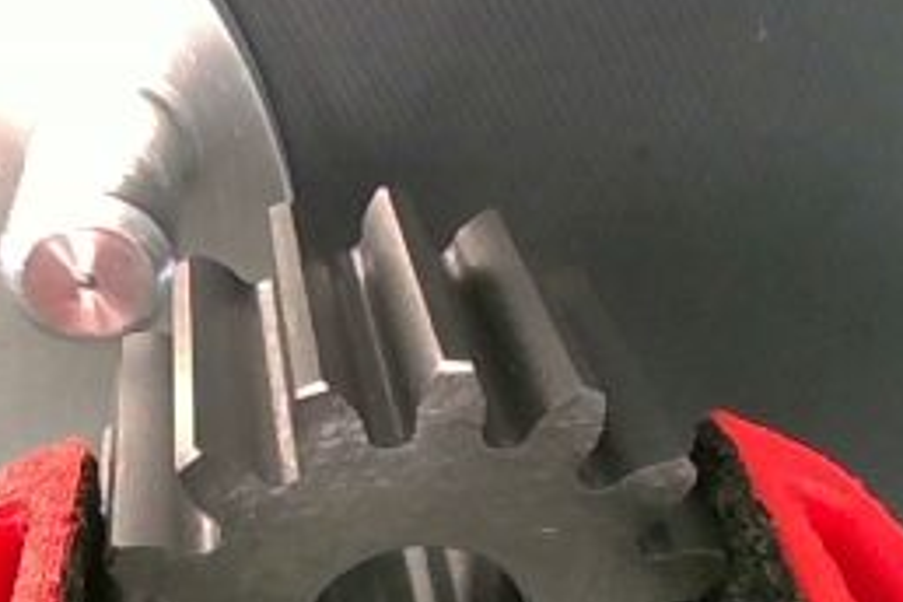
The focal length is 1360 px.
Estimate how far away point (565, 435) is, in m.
0.08
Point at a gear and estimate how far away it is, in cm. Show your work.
Pixel: (337, 425)
Endpoints: (114, 515), (712, 534)
Apparent size = √((712 − 114)² + (534 − 515)²) = 598 px
Physical size ≈ 3.8 cm
Distance from the camera = focal length × physical size ÷ apparent size = 1360 × 3.8 ÷ 598 = 8.6 cm
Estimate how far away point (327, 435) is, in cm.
8.0
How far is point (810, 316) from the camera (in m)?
0.15
